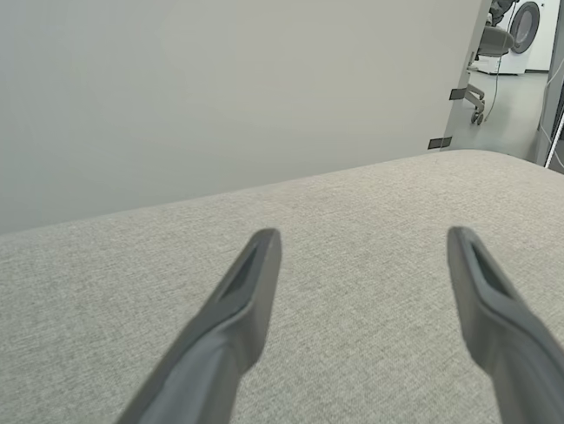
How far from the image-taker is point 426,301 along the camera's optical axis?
0.744ft

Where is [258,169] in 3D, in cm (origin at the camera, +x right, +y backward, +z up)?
(-3.0, -60.0, 6.0)

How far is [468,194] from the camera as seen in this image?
1.268ft

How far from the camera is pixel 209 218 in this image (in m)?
0.305

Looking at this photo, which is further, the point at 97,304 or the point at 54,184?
the point at 54,184

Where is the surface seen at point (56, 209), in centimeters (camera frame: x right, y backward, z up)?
(-23.9, -49.3, 0.3)

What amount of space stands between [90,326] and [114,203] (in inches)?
13.59

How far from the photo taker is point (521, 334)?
7.0cm

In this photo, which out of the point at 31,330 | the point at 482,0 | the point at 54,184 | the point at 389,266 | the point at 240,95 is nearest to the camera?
the point at 31,330

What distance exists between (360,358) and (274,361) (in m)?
0.038

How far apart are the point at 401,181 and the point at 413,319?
219 millimetres

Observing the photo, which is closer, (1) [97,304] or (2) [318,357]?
(2) [318,357]

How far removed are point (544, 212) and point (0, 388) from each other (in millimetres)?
406

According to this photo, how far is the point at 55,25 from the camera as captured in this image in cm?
41.9

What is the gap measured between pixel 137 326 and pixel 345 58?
495 mm

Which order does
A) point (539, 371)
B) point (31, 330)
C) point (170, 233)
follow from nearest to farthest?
point (539, 371)
point (31, 330)
point (170, 233)

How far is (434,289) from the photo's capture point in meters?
0.238

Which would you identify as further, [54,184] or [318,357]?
[54,184]

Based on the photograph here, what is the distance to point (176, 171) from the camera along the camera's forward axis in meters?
0.543

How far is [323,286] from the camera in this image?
0.767ft

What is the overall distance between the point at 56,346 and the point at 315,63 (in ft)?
1.571

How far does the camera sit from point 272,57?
53.5 cm

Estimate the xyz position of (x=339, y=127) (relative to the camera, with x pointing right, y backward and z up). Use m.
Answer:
(0.088, -0.638, 0.129)
